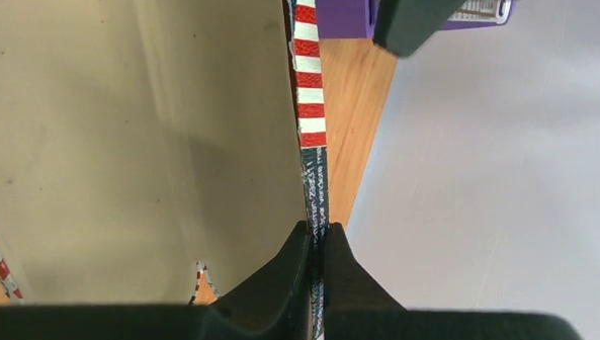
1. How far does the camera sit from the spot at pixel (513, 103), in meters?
0.659 meters
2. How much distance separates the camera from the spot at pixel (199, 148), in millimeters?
161 millimeters
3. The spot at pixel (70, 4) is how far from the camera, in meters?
0.136 meters
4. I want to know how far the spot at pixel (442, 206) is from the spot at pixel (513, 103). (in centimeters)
19.7 centimeters
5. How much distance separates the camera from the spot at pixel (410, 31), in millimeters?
100 millimeters
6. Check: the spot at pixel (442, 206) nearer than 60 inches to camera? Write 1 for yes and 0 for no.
1
